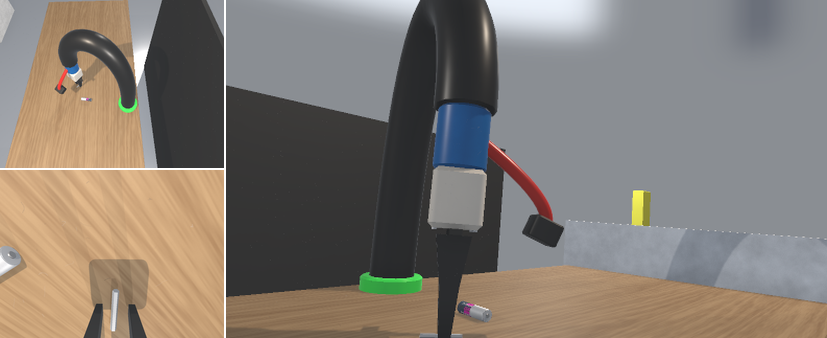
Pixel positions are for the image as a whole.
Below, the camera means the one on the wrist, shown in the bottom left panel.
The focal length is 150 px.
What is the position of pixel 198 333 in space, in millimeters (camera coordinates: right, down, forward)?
(79, 72, 136)

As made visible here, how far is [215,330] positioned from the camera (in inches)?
5.32

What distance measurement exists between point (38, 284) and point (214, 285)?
0.14 meters

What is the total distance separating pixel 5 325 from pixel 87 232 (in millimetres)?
109

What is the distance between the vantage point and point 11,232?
9.5 cm

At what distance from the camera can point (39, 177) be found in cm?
8.4

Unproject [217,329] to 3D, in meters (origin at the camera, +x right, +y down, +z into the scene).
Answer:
(0.096, 0.069, 0.135)

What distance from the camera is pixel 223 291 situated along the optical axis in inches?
4.66

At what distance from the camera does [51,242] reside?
0.10 meters

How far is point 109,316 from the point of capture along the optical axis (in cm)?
12.6

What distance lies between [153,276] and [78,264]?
0.184 feet

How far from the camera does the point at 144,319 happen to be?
12.8 cm

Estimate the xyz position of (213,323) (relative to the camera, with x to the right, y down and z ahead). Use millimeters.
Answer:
(90, 61, 132)

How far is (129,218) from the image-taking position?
0.09 metres

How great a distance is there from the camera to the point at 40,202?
0.292 ft
